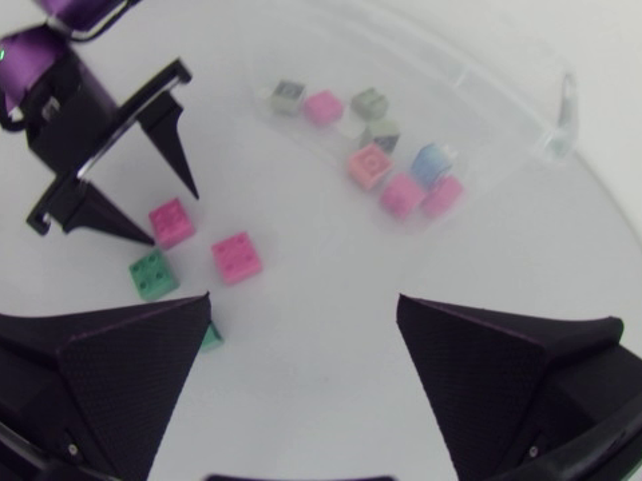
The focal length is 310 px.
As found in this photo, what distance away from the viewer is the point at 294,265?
255 mm

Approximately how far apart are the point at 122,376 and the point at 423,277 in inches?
10.02

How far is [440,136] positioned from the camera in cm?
17.4

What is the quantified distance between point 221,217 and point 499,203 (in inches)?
12.06

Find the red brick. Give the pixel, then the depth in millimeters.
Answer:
[170, 219], 234 millimeters

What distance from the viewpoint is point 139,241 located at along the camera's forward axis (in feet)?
0.693

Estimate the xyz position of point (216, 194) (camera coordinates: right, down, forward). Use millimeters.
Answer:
(-98, -43, 271)

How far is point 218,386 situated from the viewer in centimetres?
20.7

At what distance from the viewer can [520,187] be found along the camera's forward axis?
0.332m

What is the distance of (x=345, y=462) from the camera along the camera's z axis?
195 mm

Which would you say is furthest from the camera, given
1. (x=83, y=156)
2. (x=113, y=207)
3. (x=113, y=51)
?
(x=113, y=51)

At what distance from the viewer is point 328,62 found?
0.188 m

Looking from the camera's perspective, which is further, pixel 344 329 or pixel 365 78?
pixel 344 329

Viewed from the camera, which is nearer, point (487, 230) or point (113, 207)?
point (113, 207)

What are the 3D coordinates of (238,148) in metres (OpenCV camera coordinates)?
(-0.084, -0.094, 0.294)

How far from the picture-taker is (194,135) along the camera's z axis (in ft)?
0.968

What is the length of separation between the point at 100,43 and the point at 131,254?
1.520ft

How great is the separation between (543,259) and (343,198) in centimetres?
25.6
